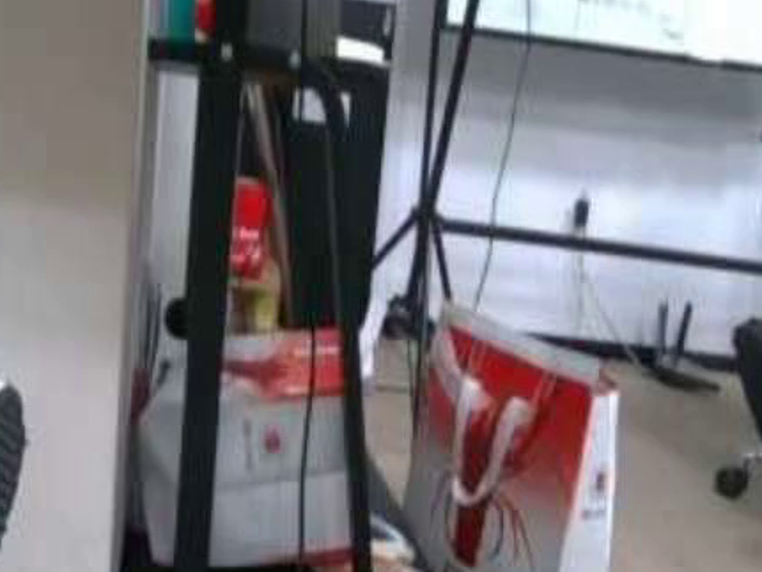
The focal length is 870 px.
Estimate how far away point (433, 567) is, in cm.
133.0
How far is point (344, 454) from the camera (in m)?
1.016
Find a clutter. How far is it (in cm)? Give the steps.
Location: (511, 477)
Opposite edges: (409, 474), (614, 483)
Size in the image = sqrt((614 - 409)^2 + (483 - 474)^2) = 205 px
Physical size: about 30.7 cm
Depth = focal length * physical size / size in the image = 870 * 30.7 / 205 = 130.3 cm
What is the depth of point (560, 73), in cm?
289.0
